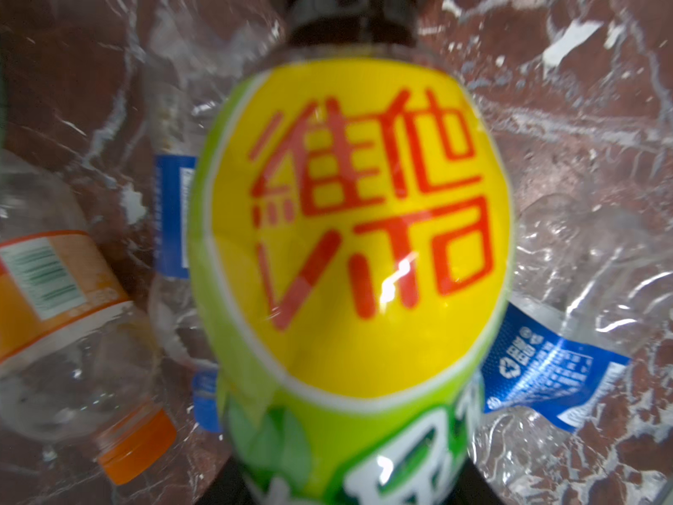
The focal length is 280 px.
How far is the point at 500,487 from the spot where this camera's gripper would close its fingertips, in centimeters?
13.7

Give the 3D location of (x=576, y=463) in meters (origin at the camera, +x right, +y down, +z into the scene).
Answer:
(0.136, 0.112, 0.153)

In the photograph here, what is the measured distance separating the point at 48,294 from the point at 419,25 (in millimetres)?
210

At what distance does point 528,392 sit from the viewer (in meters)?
0.105

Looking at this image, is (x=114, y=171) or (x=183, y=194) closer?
(x=183, y=194)

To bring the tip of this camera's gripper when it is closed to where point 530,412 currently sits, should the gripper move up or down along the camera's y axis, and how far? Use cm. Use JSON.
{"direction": "down", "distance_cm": 3.3}

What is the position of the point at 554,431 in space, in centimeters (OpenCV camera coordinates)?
(12.3, 9.3, 15.3)

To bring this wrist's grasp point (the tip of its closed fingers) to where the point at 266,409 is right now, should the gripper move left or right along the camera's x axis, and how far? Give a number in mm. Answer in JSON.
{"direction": "left", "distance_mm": 17}

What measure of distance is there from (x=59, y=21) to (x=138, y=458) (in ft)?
0.727

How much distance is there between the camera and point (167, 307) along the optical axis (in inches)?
4.39

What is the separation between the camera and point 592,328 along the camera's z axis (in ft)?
0.332

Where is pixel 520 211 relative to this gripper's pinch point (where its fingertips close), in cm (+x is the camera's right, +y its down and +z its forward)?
(9.1, -7.0, 4.7)

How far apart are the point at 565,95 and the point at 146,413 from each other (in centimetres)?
26.4

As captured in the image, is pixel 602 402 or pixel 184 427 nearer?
pixel 602 402

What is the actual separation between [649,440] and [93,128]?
34.9cm

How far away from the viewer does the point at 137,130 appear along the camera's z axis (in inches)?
6.45

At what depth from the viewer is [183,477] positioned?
18.9 centimetres

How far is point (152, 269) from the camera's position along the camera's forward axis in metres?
0.173

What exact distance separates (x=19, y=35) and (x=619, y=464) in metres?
0.402

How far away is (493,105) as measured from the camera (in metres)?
0.137

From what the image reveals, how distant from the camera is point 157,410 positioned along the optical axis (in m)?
0.165

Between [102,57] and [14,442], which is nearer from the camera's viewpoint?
[102,57]

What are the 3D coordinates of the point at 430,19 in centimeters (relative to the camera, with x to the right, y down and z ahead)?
(4.6, -10.7, 13.7)

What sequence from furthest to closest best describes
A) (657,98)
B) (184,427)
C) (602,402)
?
(184,427) → (602,402) → (657,98)

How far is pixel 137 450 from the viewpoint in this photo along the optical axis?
0.484 ft

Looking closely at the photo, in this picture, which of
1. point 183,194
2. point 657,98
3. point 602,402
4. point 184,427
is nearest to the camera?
point 183,194

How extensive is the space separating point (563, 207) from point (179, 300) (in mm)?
181
